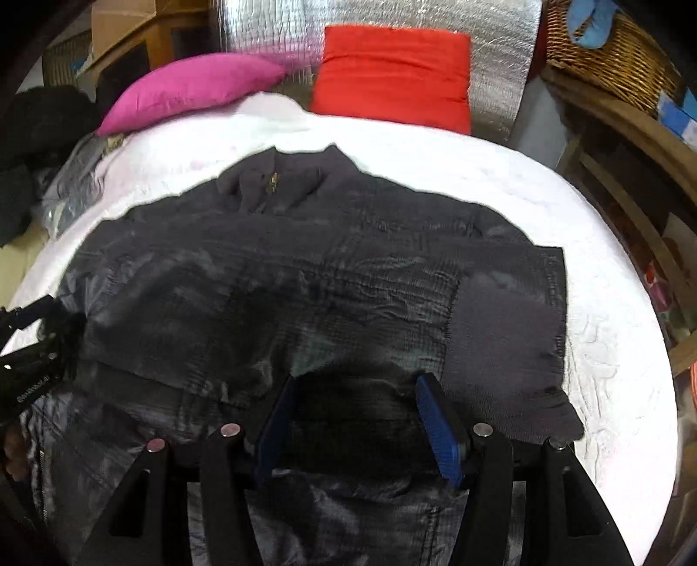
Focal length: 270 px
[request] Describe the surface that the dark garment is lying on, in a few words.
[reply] A white cloth-covered surface
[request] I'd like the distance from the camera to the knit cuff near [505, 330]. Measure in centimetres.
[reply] 12.8
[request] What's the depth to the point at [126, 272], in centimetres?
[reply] 15.0
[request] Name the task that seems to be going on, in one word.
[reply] Folding
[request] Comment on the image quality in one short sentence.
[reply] The image is fairly well lit but looks slightly soft and smeared, with dark corners.
